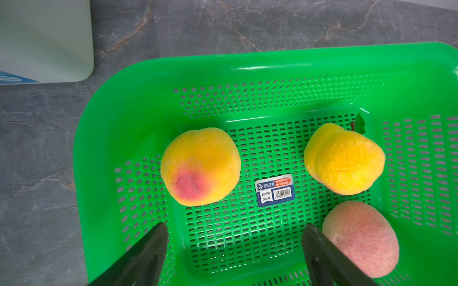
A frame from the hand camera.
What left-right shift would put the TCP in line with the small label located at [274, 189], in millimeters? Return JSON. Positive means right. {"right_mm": 59}
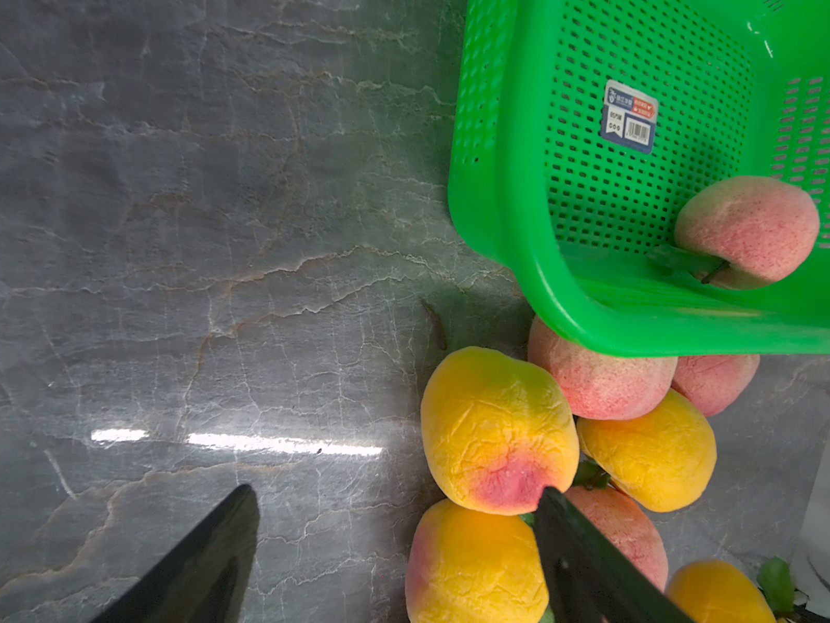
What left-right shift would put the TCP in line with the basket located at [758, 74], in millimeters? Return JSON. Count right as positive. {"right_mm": 317}
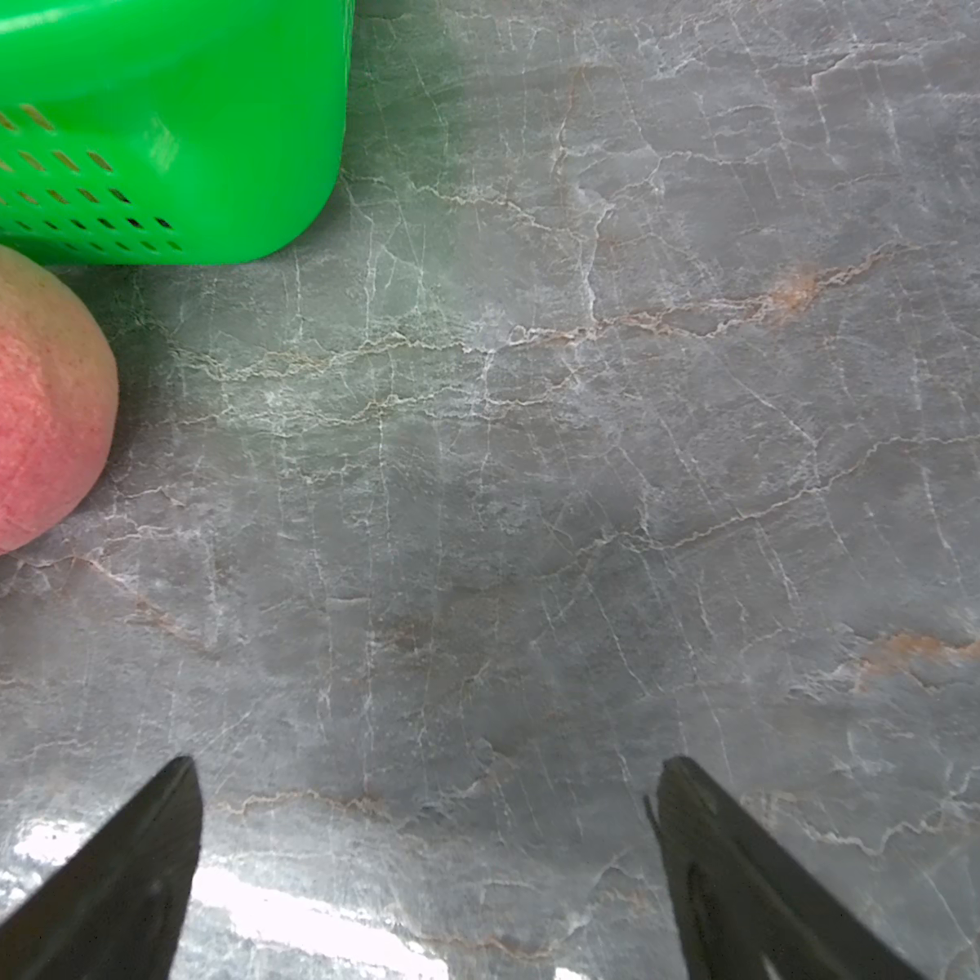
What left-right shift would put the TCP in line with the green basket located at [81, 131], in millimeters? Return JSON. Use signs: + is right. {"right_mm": -72}
